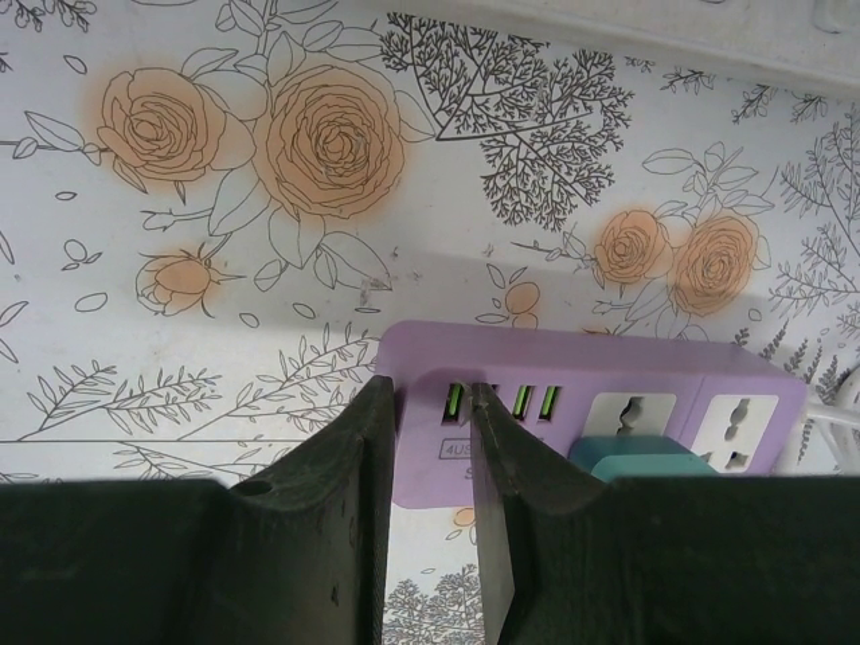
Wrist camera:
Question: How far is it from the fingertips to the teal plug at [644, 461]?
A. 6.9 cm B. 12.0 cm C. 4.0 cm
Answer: A

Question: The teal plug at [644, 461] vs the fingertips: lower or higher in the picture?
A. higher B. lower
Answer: B

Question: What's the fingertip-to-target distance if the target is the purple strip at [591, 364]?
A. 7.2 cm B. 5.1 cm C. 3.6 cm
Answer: B

